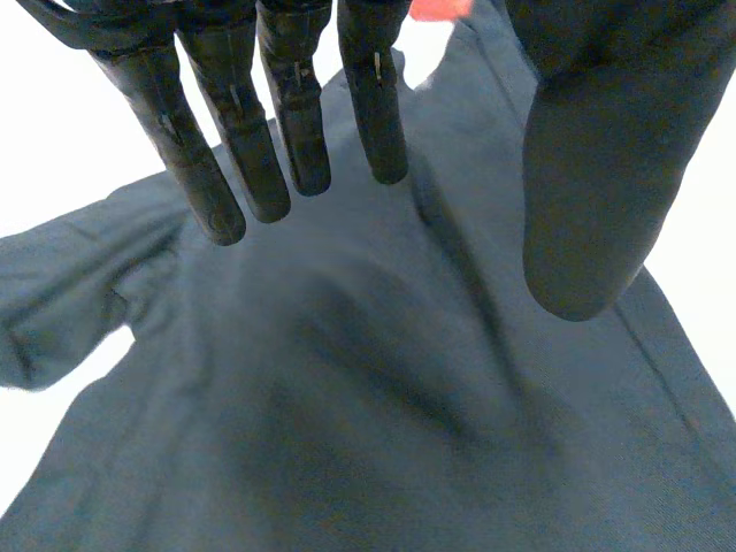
> Find the real distance, not the image one, between the spot at column 0, row 131 and the spot at column 2, row 117. No need to be exact.
approx 30 mm
> From the viewpoint of this shot, is the spot at column 2, row 117 under 300 mm away? Yes or no?
no
> For this image, determine the depth of the spot at column 0, row 131. No need to be exact.
Roughly 525 mm.
